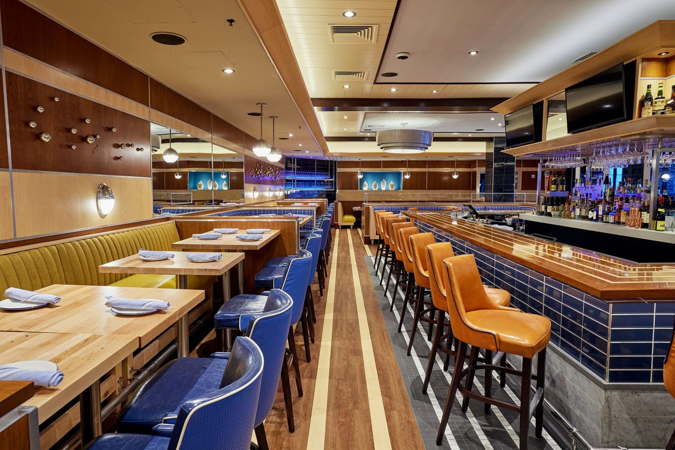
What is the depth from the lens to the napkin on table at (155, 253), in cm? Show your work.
Opposite edges: (137, 252), (173, 256)
Actual size across the line of sight ≈ 27.6 cm
Apparent size = √((173 - 137)² + (256 - 252)²) = 36 px
Focal length ≈ 370 px
Distance from the camera = focal length × actual size / apparent size = 370 × 27.6 / 36 = 283.7 cm
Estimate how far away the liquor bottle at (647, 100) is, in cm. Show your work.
Opposite edges: (647, 84), (647, 116)
Actual size across the line of sight ≈ 28.3 cm
Apparent size = 116 - 84 = 32 px
Distance from the camera = focal length × actual size / apparent size = 370 × 28.3 / 32 = 327.2 cm
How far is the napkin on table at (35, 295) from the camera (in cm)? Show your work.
Opposite edges: (4, 292), (58, 302)
Actual size across the line of sight ≈ 25.5 cm
Apparent size = √((58 - 4)² + (302 - 292)²) = 55 px
Distance from the camera = focal length × actual size / apparent size = 370 × 25.5 / 55 = 171.5 cm
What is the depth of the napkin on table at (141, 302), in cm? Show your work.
Opposite edges: (106, 301), (169, 306)
Actual size across the line of sight ≈ 28.3 cm
Apparent size = √((169 - 106)² + (306 - 301)²) = 63 px
Distance from the camera = focal length × actual size / apparent size = 370 × 28.3 / 63 = 166.2 cm
